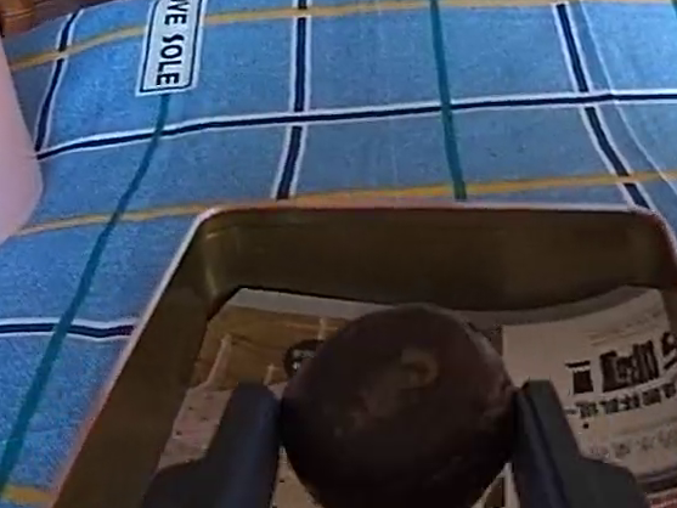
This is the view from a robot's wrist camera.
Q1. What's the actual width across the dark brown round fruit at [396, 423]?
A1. 3.6 cm

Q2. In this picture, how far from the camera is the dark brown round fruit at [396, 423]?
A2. 10.8 cm

